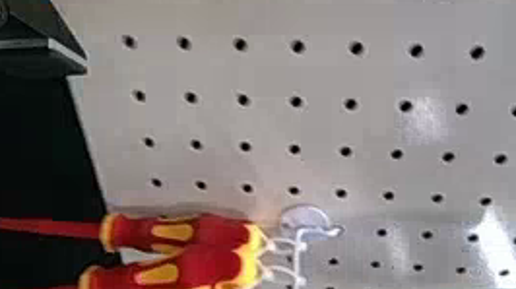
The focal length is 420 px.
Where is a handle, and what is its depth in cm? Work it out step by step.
Pixel: (206, 272)
Endpoints: (81, 283), (257, 269)
Span in pixels = sqrt((257 - 81)^2 + (283 - 269)^2) = 177 px
Physical span: about 9.9 cm
Depth = focal length * physical span / span in pixels = 420 * 9.9 / 177 = 23.5 cm
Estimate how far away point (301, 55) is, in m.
0.213
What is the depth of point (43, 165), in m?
0.305
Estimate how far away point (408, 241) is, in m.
0.277
